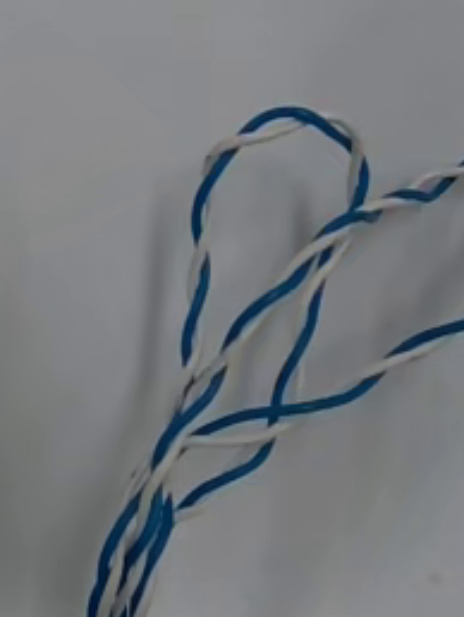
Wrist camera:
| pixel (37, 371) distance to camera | 11.4 cm |
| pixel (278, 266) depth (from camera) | 11.5 cm |
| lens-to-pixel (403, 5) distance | 11.0 cm |
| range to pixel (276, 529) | 12.2 cm |
